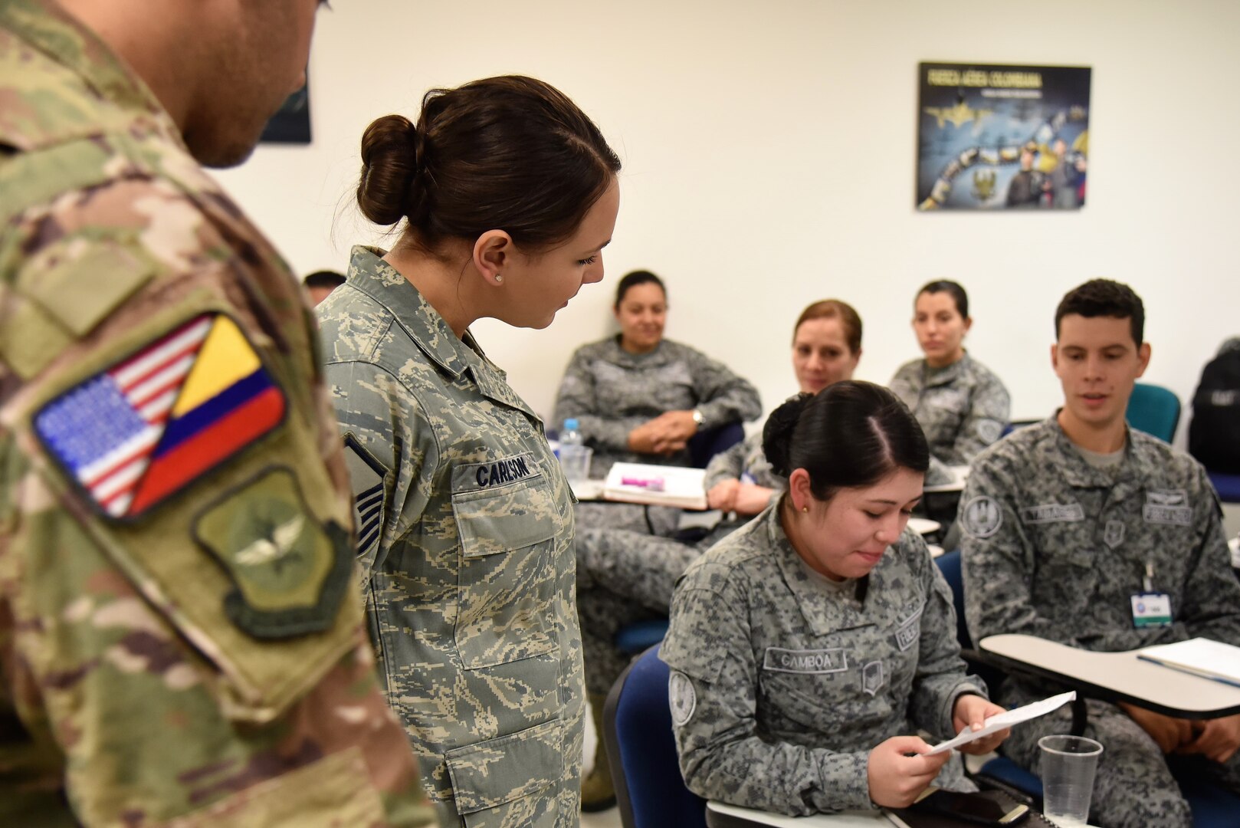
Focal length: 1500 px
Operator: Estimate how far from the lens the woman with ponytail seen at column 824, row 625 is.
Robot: 214.5 centimeters.
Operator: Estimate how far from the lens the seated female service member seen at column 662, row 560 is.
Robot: 322.8 centimeters.
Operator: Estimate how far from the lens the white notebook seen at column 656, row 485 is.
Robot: 341.9 centimeters.
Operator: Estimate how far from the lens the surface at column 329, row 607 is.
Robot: 107.8 centimeters.
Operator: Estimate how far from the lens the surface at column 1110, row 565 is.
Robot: 265.7 centimeters.
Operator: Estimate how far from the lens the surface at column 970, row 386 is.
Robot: 446.8 centimeters.
